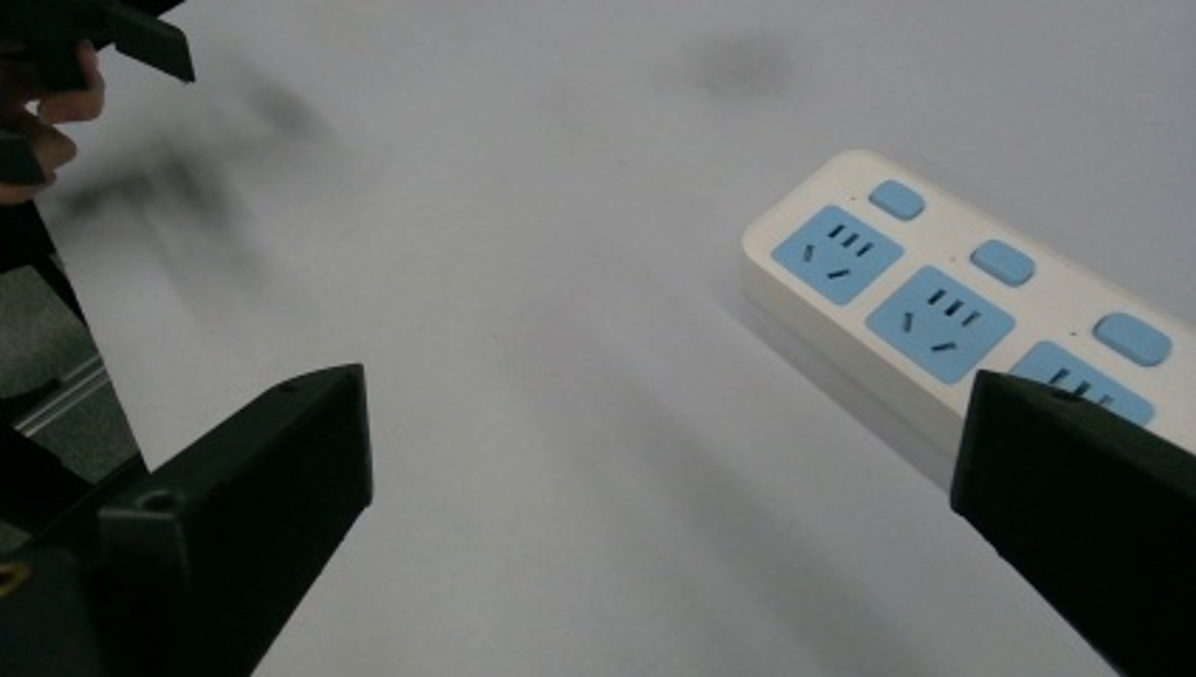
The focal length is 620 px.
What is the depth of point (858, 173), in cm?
23.6
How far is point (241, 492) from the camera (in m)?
0.065
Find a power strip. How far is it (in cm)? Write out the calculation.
Position in the image: (923, 294)
Edges: (920, 431), (1025, 241)
Size in pixels = sqrt((1025 - 920)^2 + (431 - 241)^2) = 217 px
Actual size ≈ 7.5 cm
Depth = focal length * actual size / size in pixels = 620 * 7.5 / 217 = 21.4 cm
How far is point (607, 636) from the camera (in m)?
0.201
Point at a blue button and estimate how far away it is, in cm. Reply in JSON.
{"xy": [1124, 331], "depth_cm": 18.6}
